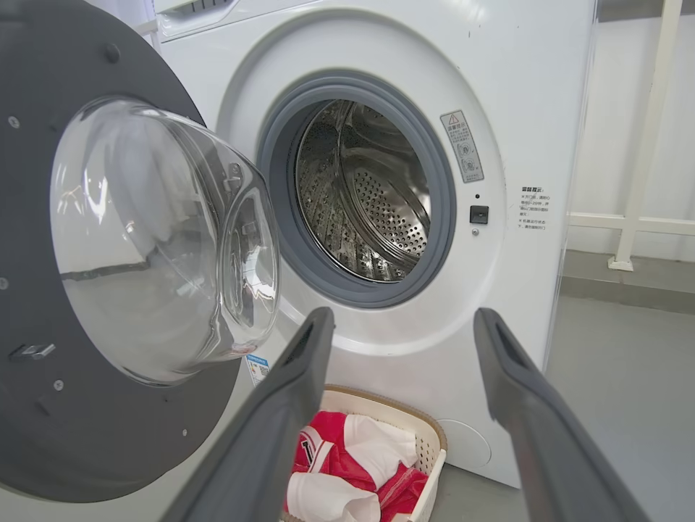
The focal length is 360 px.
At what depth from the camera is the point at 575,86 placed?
321 mm

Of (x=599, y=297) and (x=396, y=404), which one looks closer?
(x=396, y=404)

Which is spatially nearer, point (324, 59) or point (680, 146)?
point (324, 59)

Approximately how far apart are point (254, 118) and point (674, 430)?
37.90 inches

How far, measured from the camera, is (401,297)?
536mm

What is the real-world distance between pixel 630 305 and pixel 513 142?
101.4 centimetres

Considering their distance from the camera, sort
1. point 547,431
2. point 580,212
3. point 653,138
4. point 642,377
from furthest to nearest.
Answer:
point 580,212, point 653,138, point 642,377, point 547,431

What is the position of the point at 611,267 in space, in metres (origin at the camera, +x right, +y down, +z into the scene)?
(0.898, 0.017, 1.112)

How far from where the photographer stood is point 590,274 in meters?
1.102

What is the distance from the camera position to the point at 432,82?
410 mm

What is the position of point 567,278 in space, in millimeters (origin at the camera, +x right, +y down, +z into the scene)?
(725, 53, 1099)

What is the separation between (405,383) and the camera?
57.4cm

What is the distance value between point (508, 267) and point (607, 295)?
917 millimetres

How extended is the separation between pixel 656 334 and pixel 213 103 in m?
1.191

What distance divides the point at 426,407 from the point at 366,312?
0.190 metres

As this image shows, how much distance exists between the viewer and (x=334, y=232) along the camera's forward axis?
88.0 cm

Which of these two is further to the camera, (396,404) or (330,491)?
(396,404)

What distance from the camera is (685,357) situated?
0.781 meters

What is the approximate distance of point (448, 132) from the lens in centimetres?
42.0

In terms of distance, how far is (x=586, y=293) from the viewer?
3.573 ft

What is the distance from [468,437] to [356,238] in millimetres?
544

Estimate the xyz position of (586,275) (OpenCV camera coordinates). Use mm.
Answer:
(792, 43, 1097)

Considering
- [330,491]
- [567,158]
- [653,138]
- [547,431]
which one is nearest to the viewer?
[547,431]
